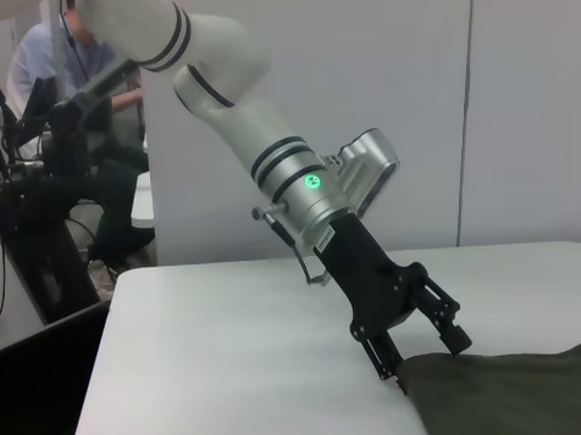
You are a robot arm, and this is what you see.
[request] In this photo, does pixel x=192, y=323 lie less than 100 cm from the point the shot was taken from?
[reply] Yes.
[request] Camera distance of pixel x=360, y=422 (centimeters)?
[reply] 57 cm.
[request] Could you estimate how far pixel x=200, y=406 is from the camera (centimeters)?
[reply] 60 cm.
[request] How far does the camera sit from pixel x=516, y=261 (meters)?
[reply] 0.91 m.
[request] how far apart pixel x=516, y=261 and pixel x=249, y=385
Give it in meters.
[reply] 0.44 m.
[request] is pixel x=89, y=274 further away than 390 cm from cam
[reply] No.
